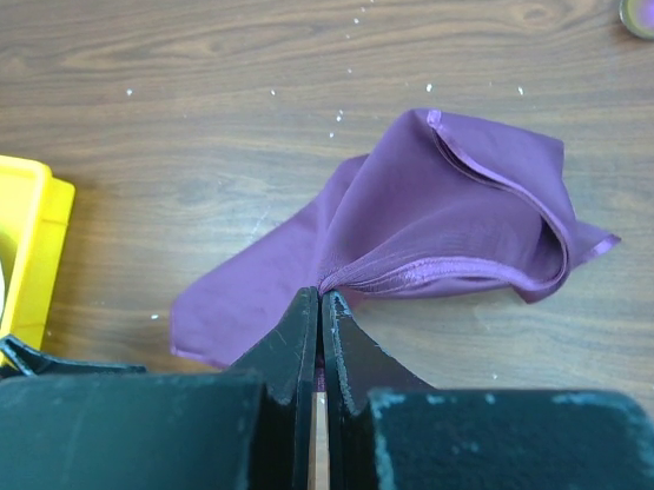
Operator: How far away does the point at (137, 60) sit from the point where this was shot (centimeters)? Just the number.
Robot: 56.0
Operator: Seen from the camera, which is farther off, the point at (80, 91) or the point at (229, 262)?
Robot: point at (80, 91)
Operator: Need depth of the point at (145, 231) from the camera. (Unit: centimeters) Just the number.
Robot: 53.4
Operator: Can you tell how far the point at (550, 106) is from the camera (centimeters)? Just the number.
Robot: 42.7
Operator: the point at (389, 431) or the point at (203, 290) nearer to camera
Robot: point at (389, 431)
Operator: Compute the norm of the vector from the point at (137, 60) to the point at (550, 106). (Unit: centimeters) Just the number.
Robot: 46.9
